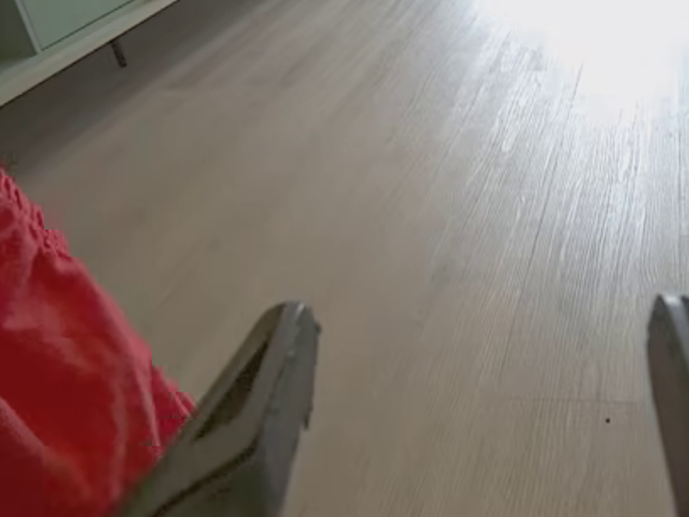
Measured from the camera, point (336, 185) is 1323 millimeters away.
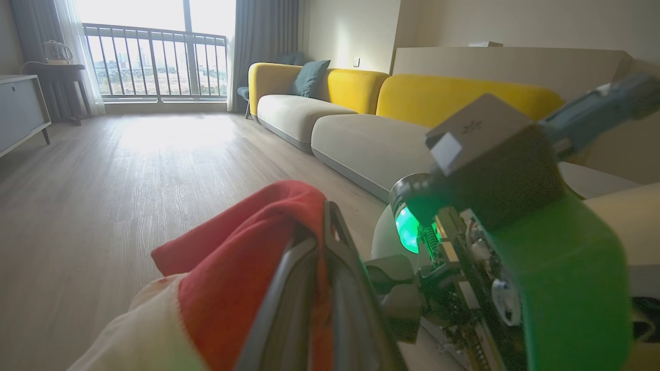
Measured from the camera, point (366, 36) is 2605 millimeters away.
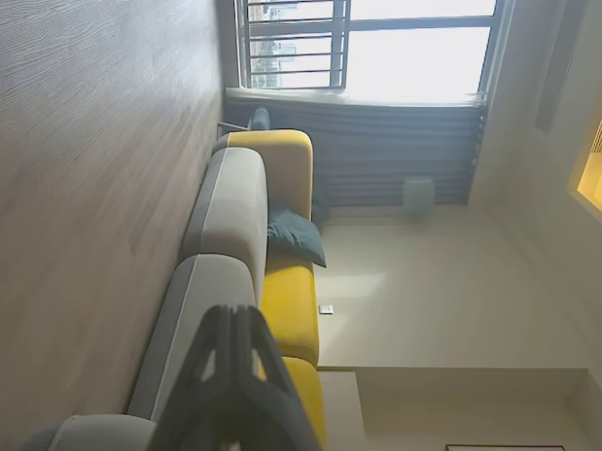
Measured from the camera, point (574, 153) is 3783 millimeters away.
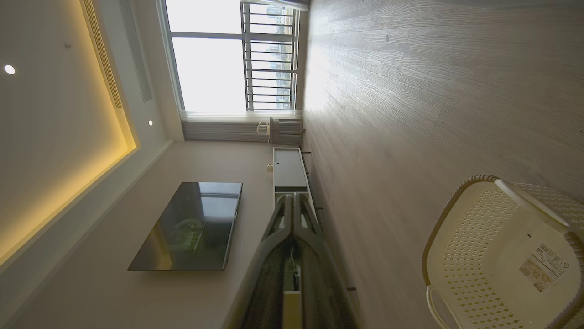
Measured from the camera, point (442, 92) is 662 millimeters away.
